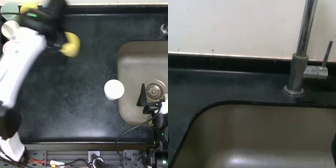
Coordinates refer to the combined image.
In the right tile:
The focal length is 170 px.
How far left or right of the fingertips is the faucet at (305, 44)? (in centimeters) 9.4 cm right
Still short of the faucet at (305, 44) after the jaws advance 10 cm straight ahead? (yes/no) yes
